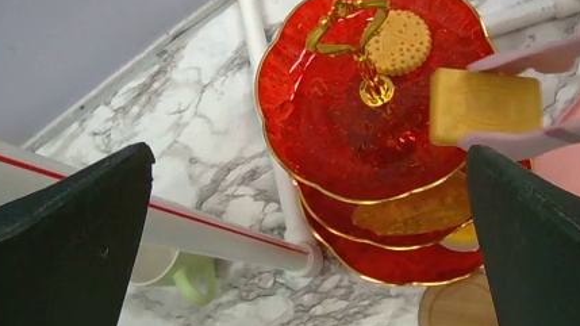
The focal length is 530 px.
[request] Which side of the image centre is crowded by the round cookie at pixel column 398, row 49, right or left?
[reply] right
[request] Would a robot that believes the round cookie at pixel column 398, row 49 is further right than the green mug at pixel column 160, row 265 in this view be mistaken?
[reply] no
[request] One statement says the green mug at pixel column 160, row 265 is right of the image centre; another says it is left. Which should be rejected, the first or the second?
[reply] the first
